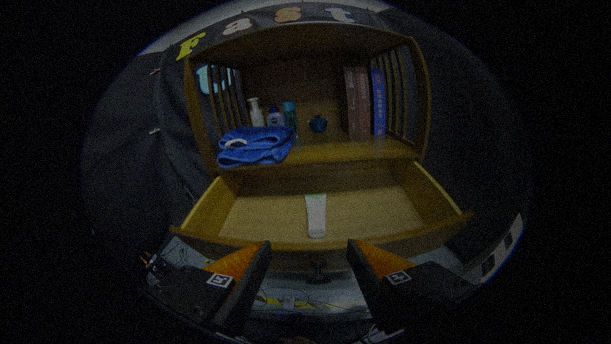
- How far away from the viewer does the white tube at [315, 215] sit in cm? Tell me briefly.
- Roughly 34.7 centimeters from the viewpoint.
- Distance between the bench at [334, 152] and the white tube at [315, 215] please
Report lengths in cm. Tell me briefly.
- Roughly 17.7 centimeters in a straight line.
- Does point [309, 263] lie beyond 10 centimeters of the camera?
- yep
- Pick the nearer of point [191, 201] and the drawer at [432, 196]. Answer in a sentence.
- I'd say the drawer at [432, 196].
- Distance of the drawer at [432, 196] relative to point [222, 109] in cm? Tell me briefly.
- Close to 60.3 centimeters.
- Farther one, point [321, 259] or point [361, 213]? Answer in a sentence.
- Point [361, 213] lies farther out.
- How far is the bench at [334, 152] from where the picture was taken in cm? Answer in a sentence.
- It's 37.0 centimeters away.
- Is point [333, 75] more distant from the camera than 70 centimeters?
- nope
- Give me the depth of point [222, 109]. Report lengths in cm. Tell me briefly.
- About 37.3 centimeters.
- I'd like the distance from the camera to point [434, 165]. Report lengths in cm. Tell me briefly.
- Somewhere near 70.9 centimeters.
